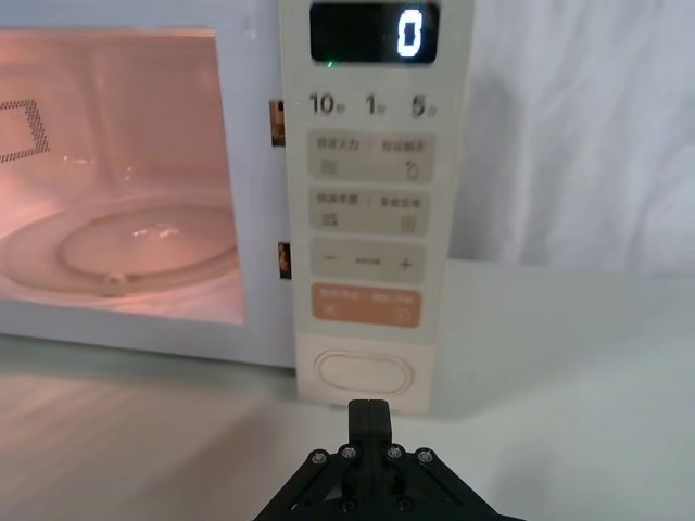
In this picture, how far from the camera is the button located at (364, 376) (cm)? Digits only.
25.0
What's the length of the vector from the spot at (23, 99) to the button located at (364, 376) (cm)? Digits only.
44.6
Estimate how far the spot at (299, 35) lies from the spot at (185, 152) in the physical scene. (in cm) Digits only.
39.0
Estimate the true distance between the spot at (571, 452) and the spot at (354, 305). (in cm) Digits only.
16.1
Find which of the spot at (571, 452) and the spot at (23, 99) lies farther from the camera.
spot at (23, 99)
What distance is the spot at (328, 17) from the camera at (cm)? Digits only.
17.2
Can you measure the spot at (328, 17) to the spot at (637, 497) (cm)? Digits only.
28.6
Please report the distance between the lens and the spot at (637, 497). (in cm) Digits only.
22.9
